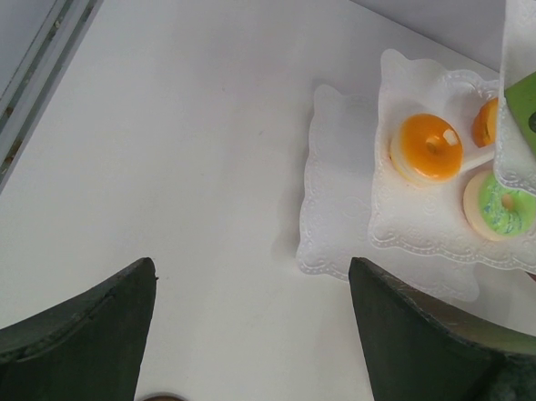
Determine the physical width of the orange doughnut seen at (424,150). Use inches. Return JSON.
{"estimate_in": 2.5}

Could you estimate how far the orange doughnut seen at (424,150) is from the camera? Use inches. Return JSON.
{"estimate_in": 13.7}

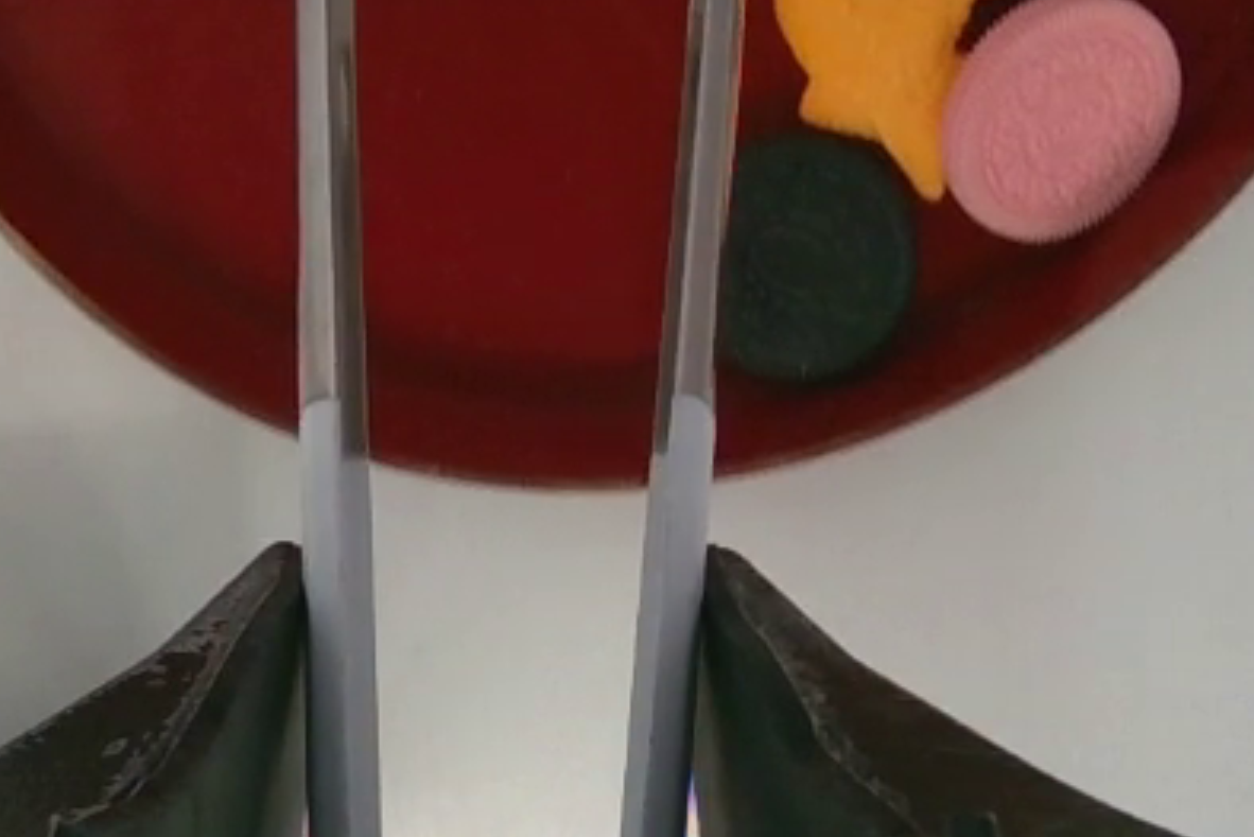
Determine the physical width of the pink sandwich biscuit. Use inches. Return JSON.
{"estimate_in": 1.8}

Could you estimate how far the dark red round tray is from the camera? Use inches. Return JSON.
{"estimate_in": 11.3}

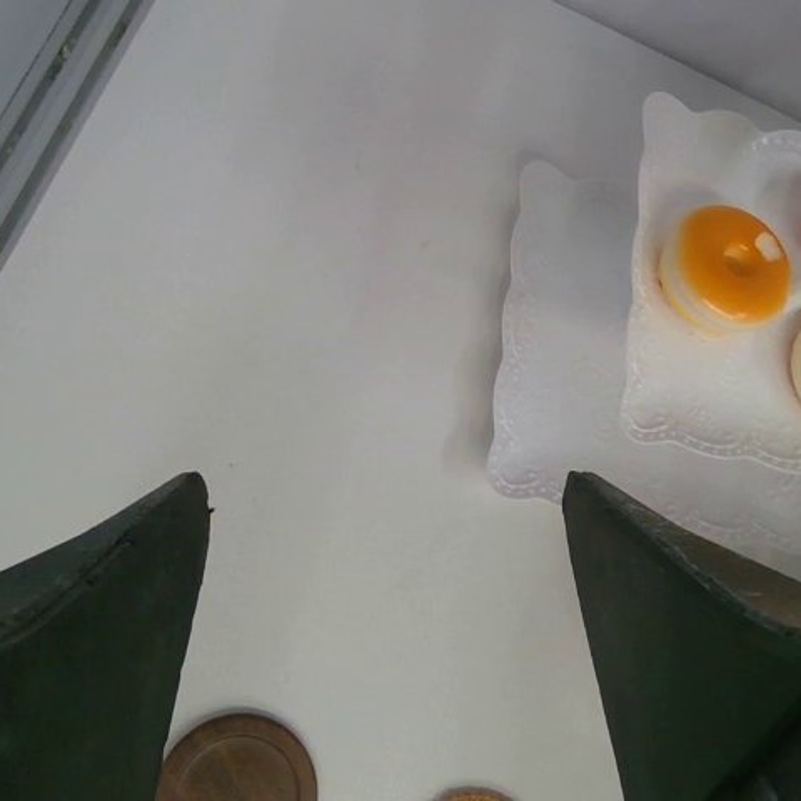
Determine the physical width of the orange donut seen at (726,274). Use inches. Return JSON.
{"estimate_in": 2.6}

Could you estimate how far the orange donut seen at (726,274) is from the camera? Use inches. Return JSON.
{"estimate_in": 14.0}

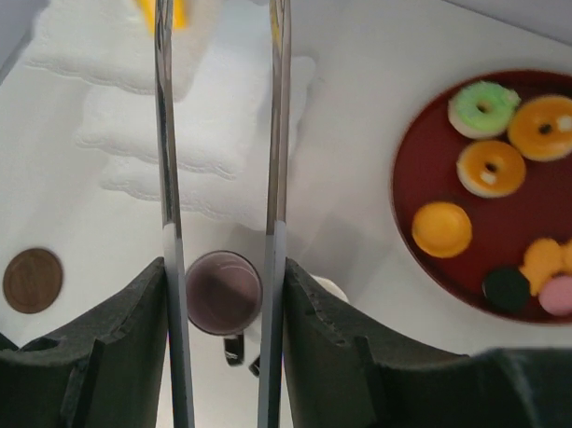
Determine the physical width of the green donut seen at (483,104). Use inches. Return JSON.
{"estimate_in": 2.6}

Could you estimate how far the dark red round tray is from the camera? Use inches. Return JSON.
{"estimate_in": 18.1}

